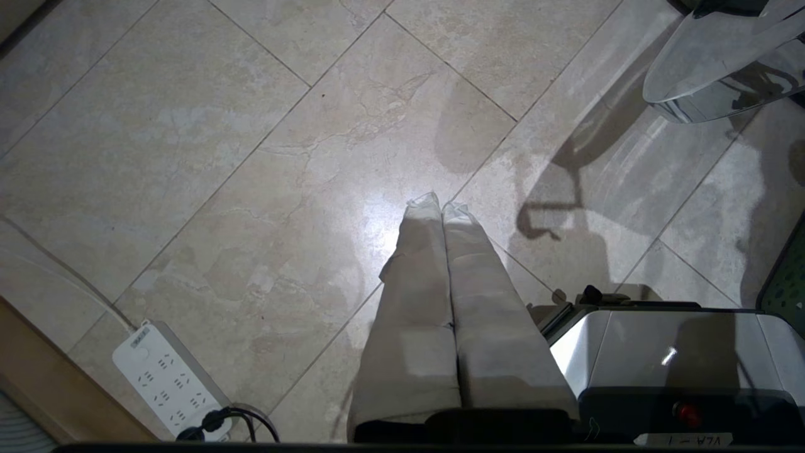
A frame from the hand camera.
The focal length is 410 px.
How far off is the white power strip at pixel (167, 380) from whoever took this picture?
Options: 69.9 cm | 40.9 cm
69.9 cm
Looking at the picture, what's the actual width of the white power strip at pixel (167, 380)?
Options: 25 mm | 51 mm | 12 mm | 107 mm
107 mm
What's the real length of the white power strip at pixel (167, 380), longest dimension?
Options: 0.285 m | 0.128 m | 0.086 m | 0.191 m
0.191 m
